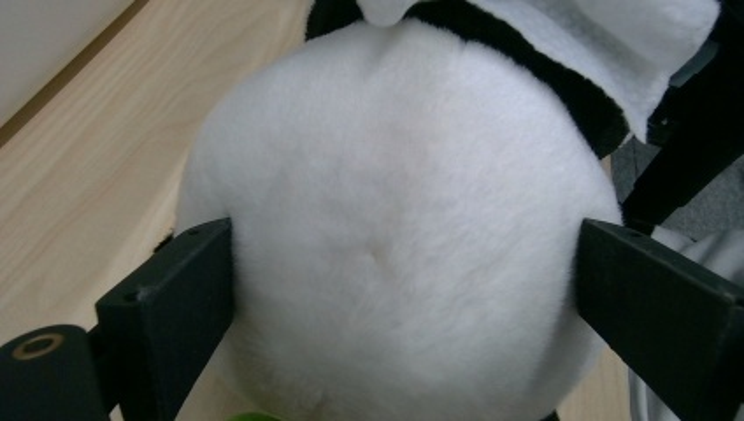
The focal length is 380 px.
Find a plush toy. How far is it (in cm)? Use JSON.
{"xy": [393, 162], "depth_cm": 7.3}
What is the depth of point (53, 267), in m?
0.165
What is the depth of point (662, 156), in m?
0.423
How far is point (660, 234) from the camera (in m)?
0.353
